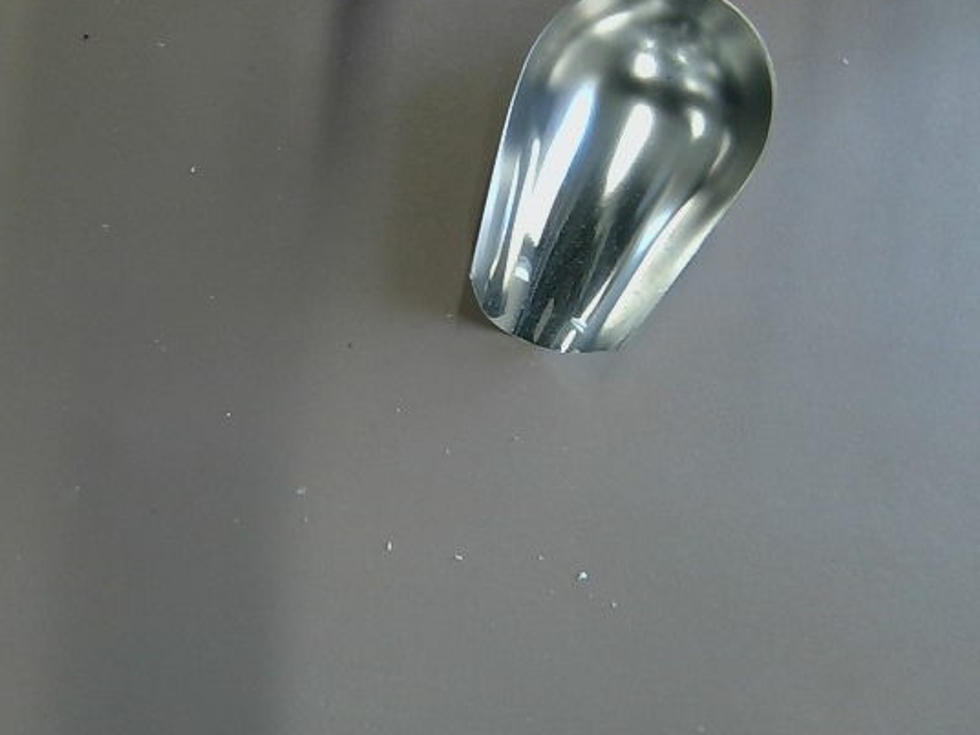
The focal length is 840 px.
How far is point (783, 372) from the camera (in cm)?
35.9
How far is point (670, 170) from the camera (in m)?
0.330
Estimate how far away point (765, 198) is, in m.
0.361
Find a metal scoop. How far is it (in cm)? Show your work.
Position in the image: (640, 112)
Endpoints: (530, 53), (763, 140)
Size in the image = sqrt((763 - 530)^2 + (140 - 53)^2) = 249 px
Actual size: about 9.6 cm
Distance = focal length * actual size / size in the image = 840 * 9.6 / 249 = 32.4 cm
